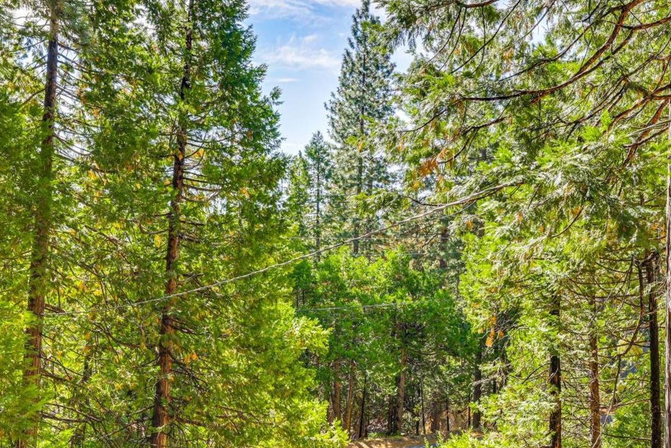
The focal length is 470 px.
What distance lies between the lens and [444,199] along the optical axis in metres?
4.83

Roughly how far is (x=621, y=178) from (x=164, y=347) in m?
5.51

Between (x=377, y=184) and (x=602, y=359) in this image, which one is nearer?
(x=602, y=359)

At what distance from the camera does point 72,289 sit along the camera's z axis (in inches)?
219

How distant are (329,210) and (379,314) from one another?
10.8m

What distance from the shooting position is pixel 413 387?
854 inches

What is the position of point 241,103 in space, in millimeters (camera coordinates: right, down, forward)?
(-1355, -1685, 6754)

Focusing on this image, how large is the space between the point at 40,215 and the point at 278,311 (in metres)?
3.70

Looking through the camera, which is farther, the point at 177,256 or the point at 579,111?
the point at 177,256

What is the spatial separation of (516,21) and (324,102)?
81.2 feet

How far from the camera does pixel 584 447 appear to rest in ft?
23.8

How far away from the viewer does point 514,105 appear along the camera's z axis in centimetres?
444

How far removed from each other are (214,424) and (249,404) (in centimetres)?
55

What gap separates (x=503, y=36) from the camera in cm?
484

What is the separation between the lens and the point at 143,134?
579 cm

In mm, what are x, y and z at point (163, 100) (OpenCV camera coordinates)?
(-2425, -1696, 6575)

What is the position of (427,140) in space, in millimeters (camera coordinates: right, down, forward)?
(882, -785, 4684)

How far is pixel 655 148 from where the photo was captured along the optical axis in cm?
308

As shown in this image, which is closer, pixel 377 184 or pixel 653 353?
pixel 653 353

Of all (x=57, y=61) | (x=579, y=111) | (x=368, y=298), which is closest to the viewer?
(x=579, y=111)

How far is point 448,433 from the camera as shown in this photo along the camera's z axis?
71.5 ft

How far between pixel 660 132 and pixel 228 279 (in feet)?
16.1

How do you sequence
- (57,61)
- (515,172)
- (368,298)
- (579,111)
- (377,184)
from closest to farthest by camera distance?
(515,172)
(579,111)
(57,61)
(368,298)
(377,184)
